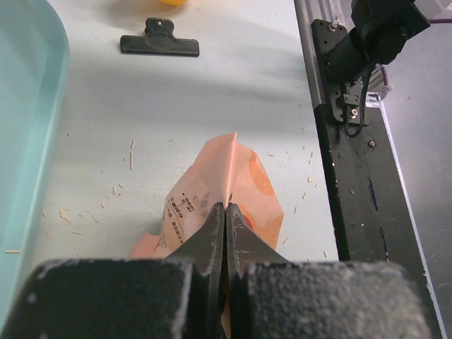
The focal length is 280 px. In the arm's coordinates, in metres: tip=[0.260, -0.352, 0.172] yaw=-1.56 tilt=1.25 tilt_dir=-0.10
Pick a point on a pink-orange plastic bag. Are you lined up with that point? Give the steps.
Pink-orange plastic bag: pixel (227, 173)
Going straight down, the gripper lands at: (182, 239)
Offset right in the image ≈ 0.004 m
Offset up in the image ≈ 0.022 m
Image right, in the arm's axes = (cos(yaw), sin(yaw)) = (cos(-1.56), sin(-1.56)) = (0.011, -1.000)
Image up, in the arm's axes = (-sin(yaw), cos(yaw)) = (1.000, 0.011)
Move = offset right × image right + offset up × image up = 0.004 × (0.011, -1.000) + 0.022 × (1.000, 0.011) = (0.022, -0.004) m
New position = tip + move = (0.260, -0.352) + (0.022, -0.004) = (0.282, -0.356) m
Distance to move = √(0.022² + (-0.004)²) = 0.022 m
Lined up (within 0.02 m)? 0.022 ≥ 0.02, so no
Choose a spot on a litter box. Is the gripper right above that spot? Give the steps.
Litter box: pixel (33, 39)
Going straight down, the gripper lands at: (182, 239)
Offset right in the image ≈ -0.133 m
Offset up in the image ≈ 0.129 m
Image right, in the arm's axes = (cos(yaw), sin(yaw)) = (cos(-1.56), sin(-1.56)) = (0.011, -1.000)
Image up, in the arm's axes = (-sin(yaw), cos(yaw)) = (1.000, 0.011)
Move = offset right × image right + offset up × image up = -0.133 × (0.011, -1.000) + 0.129 × (1.000, 0.011) = (0.128, 0.134) m
New position = tip + move = (0.260, -0.352) + (0.128, 0.134) = (0.388, -0.218) m
Distance to move = √(0.128² + 0.134²) = 0.185 m
Lined up (within 0.02 m)? 0.185 ≥ 0.02, so no
